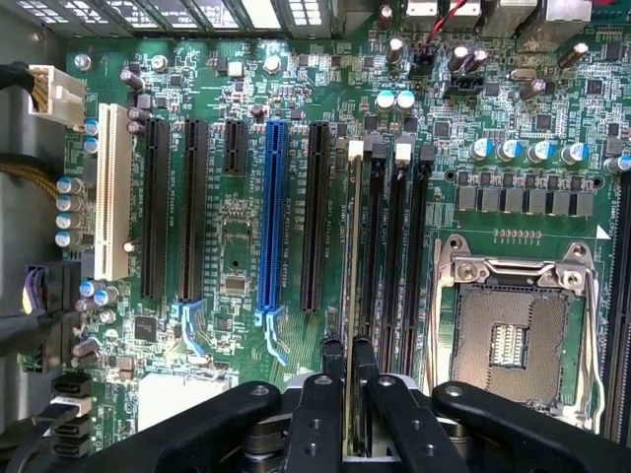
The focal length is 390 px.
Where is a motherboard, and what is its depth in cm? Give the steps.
Pixel: (270, 196)
Opposite edges: (57, 237), (620, 216)
Size in pixels = √((620 - 57)² + (237 - 216)²) = 563 px
Physical size ≈ 27.2 cm
Distance from the camera = focal length · physical size / size in pixels = 390 · 27.2 / 563 = 18.8 cm
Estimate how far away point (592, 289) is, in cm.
17.6
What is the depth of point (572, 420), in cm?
18.1
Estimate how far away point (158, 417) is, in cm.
19.7
